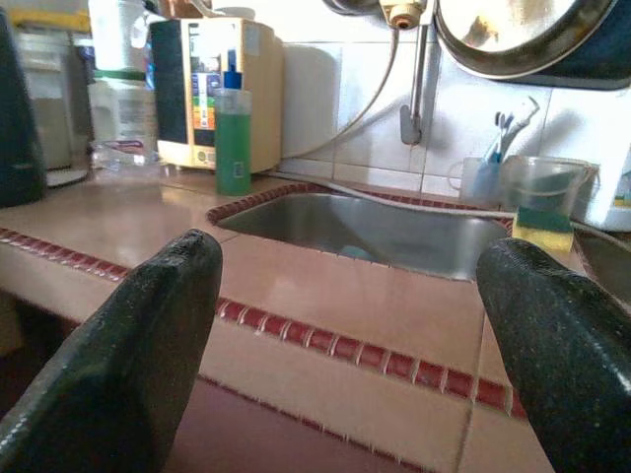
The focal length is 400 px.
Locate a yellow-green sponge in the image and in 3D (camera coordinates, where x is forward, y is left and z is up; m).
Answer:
[539,229], at (0.504, -0.287, 0.003)

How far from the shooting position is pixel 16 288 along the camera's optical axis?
0.456 meters

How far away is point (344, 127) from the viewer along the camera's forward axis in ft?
2.666

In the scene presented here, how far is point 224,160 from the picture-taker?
65.0 centimetres

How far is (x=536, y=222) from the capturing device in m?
0.525

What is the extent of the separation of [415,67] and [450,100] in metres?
0.087

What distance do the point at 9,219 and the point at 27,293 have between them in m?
0.119

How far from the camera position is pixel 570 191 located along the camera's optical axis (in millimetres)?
586

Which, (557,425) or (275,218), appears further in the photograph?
(275,218)

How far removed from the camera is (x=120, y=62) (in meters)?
0.812

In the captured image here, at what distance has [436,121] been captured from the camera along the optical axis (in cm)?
73.8

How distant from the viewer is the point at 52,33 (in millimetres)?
884

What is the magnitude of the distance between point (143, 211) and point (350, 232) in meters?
0.382

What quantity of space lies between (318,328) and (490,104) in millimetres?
580

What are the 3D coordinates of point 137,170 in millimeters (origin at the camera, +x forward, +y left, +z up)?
(773, 345, 119)

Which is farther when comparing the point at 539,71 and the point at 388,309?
the point at 539,71

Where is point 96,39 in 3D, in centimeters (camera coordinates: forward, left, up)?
(81.5, 45.0, 39.6)

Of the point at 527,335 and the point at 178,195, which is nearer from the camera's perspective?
the point at 527,335
